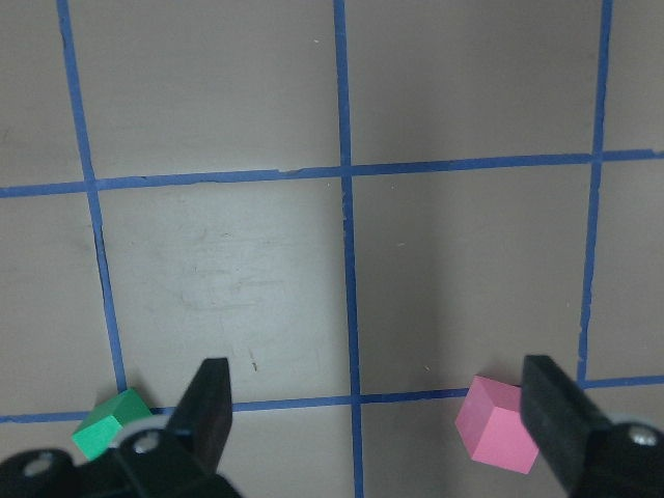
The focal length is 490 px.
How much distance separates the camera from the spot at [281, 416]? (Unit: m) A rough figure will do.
Approx. 0.51 meters.

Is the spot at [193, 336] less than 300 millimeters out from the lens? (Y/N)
N.

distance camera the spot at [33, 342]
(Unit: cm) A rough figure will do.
Approx. 49 centimeters.

